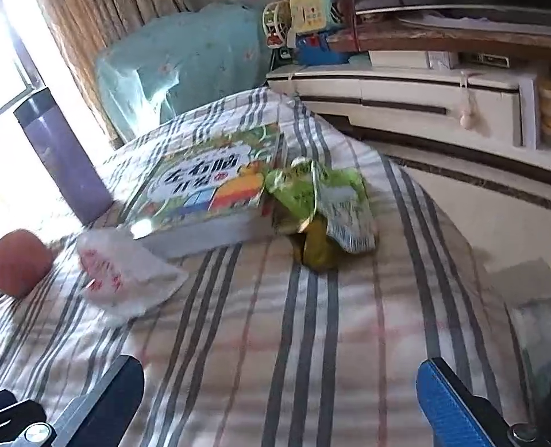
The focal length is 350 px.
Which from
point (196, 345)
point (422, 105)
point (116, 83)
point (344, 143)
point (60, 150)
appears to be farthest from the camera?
point (116, 83)

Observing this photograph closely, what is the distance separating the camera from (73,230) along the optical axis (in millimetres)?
441

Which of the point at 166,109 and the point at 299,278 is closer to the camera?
the point at 299,278

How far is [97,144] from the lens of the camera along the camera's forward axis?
2248 millimetres

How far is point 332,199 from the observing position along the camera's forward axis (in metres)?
0.250

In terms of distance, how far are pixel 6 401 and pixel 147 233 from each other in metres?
0.191

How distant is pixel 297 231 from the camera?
221 mm

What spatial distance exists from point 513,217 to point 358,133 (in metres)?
0.732

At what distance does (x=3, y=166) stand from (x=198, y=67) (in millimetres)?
2687

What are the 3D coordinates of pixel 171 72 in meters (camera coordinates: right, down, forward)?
(-0.503, -0.747, 1.566)

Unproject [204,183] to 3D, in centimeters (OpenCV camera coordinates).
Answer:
(-6.9, -4.0, 34.1)

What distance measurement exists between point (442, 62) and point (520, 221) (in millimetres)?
551

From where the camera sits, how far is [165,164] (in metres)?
0.414

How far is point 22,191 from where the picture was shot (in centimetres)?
295.1

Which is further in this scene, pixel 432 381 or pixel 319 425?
pixel 319 425

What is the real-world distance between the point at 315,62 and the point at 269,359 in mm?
1460

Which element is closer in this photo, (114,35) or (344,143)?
(344,143)

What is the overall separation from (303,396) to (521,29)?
1098 millimetres

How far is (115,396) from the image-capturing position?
0.283 ft

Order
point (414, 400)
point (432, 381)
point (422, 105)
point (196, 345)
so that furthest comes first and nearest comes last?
point (422, 105) → point (196, 345) → point (414, 400) → point (432, 381)

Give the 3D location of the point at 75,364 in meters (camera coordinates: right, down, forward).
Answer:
(-0.162, 0.109, 0.235)

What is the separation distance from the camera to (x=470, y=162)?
104.5 cm

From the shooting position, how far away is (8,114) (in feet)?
8.986
